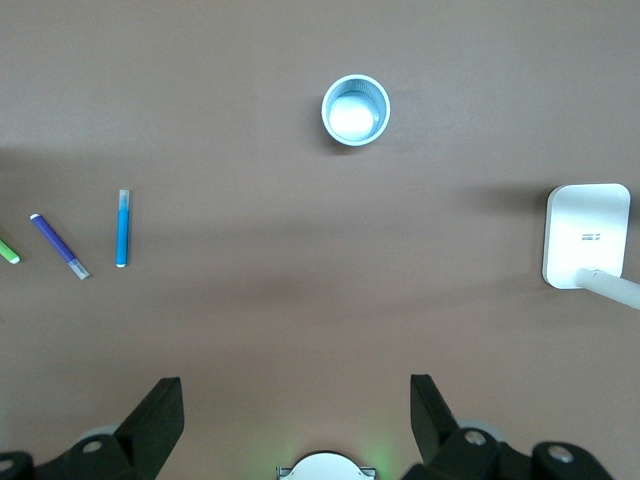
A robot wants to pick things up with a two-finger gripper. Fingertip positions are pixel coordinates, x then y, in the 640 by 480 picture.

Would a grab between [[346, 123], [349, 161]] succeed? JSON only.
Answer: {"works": true}

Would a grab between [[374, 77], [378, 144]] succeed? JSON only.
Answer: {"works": true}

